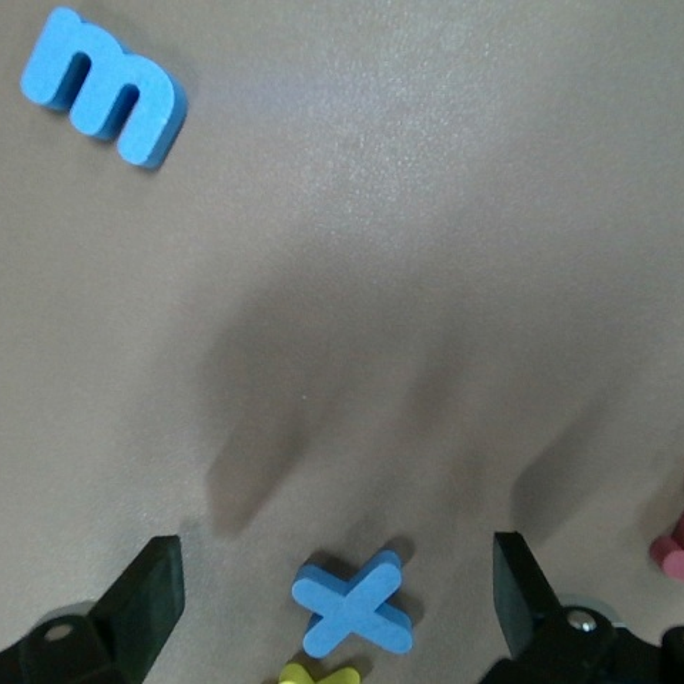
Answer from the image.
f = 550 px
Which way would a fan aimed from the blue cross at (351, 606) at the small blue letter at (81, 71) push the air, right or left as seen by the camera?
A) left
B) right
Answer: A
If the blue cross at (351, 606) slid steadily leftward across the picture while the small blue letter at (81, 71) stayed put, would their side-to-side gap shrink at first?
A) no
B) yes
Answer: B
